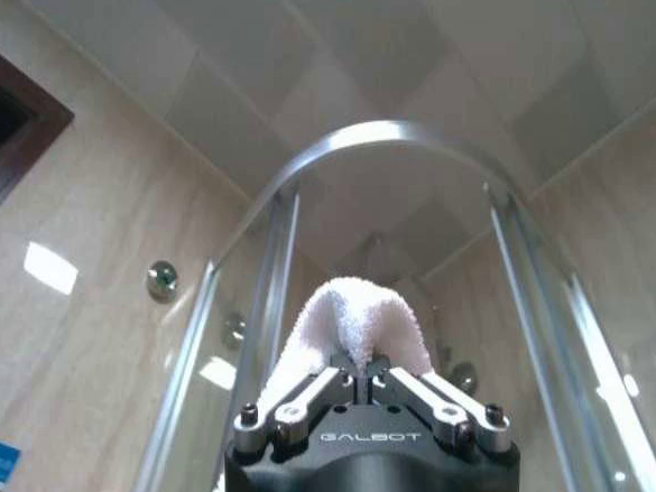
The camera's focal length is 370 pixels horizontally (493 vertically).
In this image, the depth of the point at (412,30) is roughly 1161 mm.
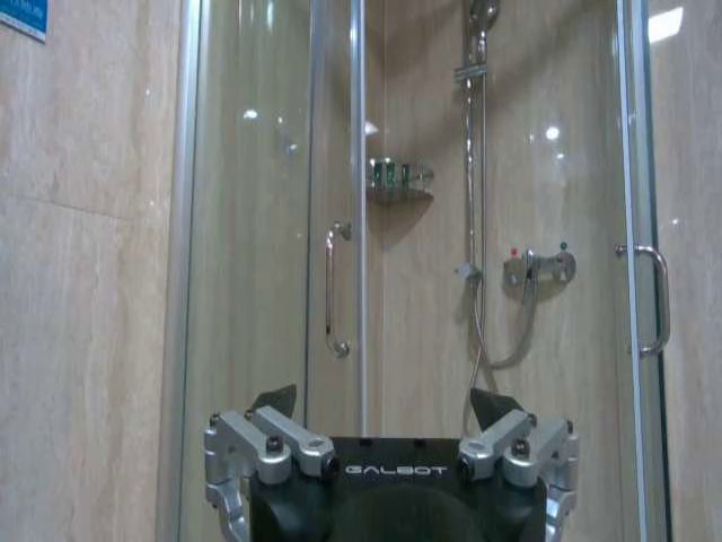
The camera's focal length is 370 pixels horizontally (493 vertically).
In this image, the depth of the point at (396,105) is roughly 1522 mm.
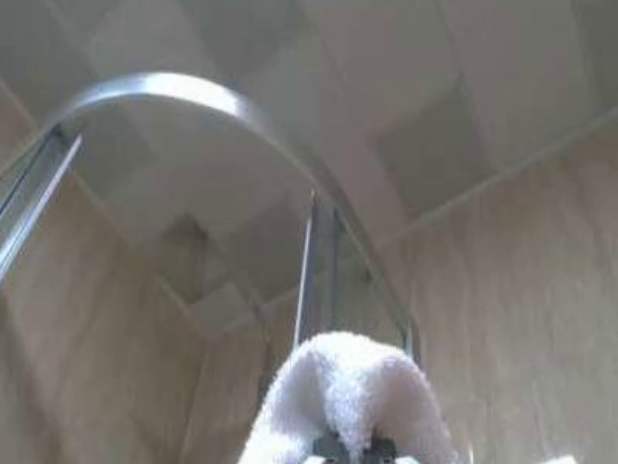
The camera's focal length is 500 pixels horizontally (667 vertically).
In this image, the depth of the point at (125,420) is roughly 1564 mm.
